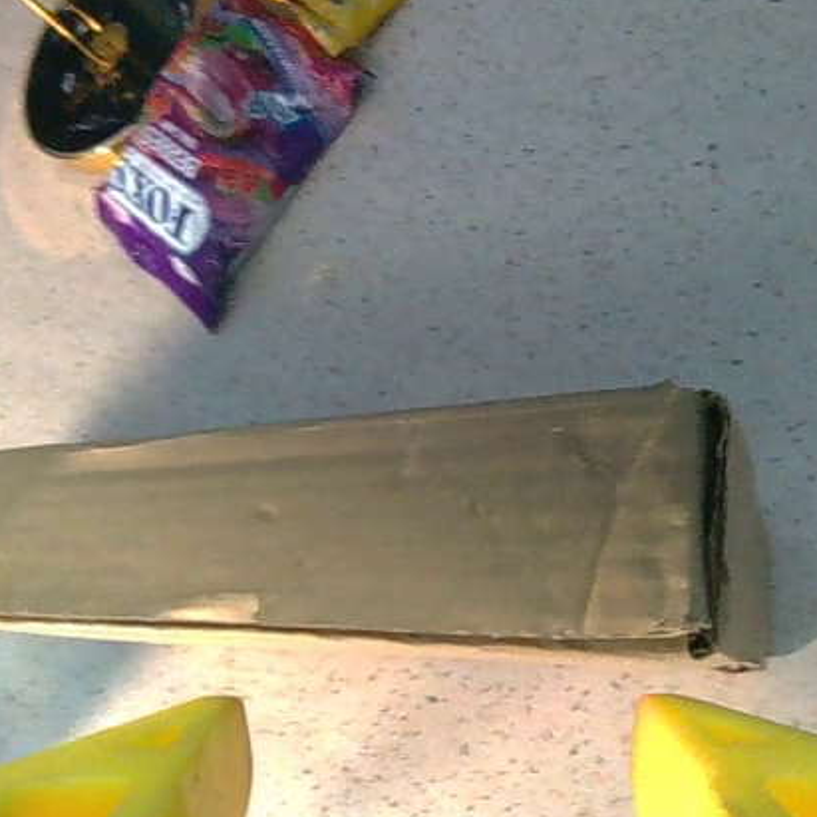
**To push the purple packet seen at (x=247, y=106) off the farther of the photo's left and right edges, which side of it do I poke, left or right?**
left

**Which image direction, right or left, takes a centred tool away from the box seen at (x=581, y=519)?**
left

